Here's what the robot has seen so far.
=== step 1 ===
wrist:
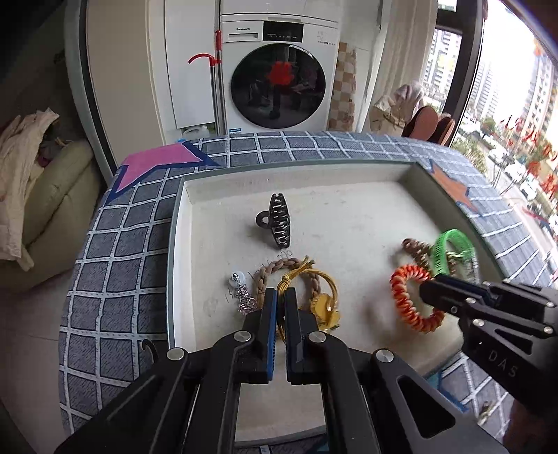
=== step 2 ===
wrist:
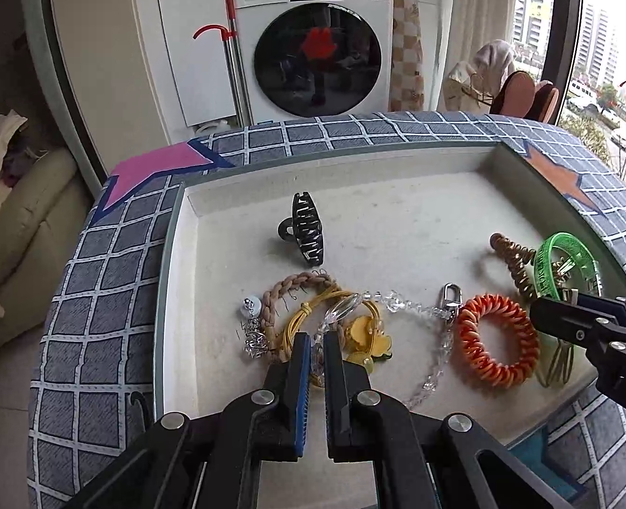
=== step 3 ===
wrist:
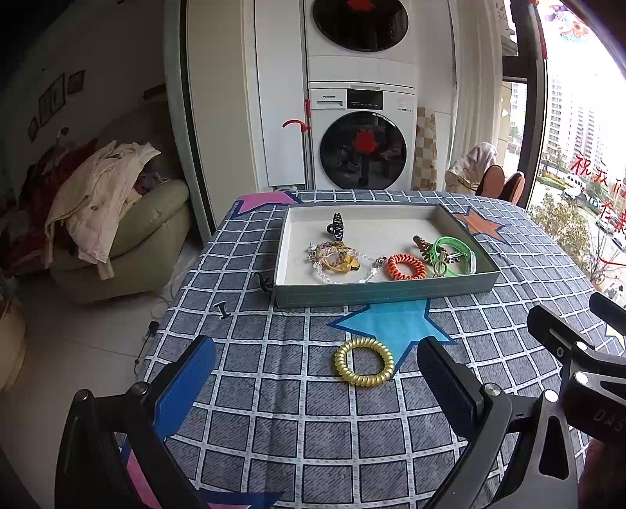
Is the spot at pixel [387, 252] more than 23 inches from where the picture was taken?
No.
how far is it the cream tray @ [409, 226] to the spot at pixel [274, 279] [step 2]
Close to 3.9 inches.
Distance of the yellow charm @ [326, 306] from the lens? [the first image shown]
5.4 inches.
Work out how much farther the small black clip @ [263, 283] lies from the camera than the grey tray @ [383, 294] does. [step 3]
Depth difference is 1.9 inches.
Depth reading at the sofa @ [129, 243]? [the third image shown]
30.2 inches from the camera.
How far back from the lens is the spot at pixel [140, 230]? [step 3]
Its depth is about 29.8 inches.
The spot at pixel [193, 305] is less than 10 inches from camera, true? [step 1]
Yes.
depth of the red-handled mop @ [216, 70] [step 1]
About 24.4 inches.
